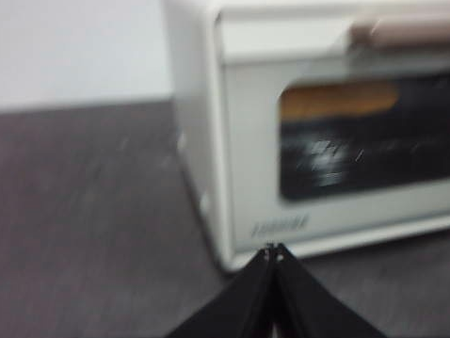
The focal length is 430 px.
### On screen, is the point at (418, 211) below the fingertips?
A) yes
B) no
B)

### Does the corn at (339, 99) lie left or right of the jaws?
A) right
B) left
A)

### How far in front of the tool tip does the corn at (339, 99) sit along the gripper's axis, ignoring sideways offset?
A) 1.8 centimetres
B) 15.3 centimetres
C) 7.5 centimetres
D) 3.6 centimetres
B)

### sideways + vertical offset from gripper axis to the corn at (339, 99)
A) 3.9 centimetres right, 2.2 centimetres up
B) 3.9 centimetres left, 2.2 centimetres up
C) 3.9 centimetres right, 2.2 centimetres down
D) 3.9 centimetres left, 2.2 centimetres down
A)

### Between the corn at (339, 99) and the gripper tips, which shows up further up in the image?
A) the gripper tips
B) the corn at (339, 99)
B)

